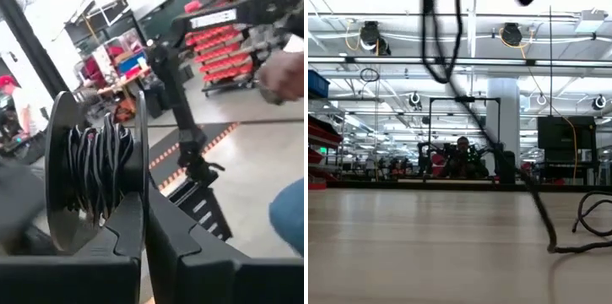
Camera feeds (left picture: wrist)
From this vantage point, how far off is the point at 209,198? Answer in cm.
81.3 centimeters
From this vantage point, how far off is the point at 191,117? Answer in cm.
78.8 centimeters
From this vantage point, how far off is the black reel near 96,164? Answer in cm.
11.7 centimeters
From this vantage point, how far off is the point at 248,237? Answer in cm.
158.2 centimeters
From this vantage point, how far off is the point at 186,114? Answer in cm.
77.6 centimeters
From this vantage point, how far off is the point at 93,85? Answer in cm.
551.5 centimeters
